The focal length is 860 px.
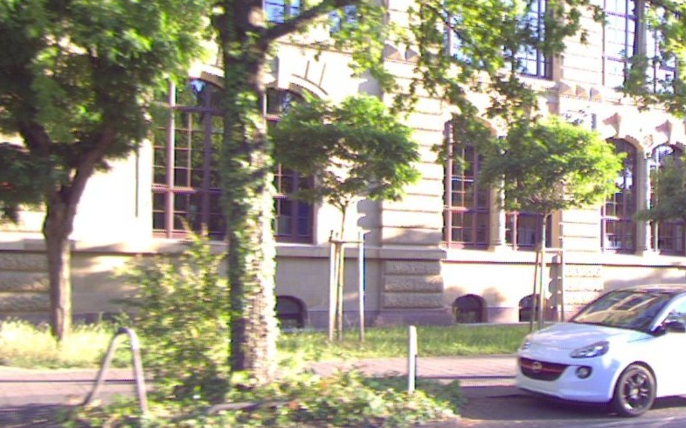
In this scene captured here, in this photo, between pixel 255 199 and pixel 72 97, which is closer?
pixel 255 199

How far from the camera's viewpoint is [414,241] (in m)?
21.9

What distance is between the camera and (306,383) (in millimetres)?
8538

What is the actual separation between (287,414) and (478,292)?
16.1m

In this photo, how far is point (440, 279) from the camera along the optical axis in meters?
22.6

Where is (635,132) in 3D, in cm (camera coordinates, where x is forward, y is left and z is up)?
(2660, -929, 251)

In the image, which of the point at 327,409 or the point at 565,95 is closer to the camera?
the point at 327,409

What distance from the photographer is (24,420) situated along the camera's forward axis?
338 inches

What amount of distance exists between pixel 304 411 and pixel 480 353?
7028 millimetres

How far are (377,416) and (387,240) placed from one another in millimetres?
13229

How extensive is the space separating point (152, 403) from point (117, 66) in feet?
20.2

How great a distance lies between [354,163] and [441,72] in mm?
5251

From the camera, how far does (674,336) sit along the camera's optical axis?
9.79 m

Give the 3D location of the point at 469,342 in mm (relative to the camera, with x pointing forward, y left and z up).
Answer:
(16128, -2423, -2359)

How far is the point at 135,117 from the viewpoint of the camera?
45.7ft

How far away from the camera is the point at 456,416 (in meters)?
8.72

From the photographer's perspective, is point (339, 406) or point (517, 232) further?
point (517, 232)

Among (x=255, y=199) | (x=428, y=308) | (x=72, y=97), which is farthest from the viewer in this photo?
(x=428, y=308)

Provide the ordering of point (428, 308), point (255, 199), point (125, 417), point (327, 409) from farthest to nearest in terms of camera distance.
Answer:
1. point (428, 308)
2. point (255, 199)
3. point (327, 409)
4. point (125, 417)

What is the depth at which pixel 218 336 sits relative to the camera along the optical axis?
9.59 m

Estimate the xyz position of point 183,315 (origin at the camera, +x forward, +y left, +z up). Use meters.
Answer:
(9.68, 1.72, -1.08)

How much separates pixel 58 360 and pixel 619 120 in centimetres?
1880

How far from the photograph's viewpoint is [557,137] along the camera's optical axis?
17.7 metres
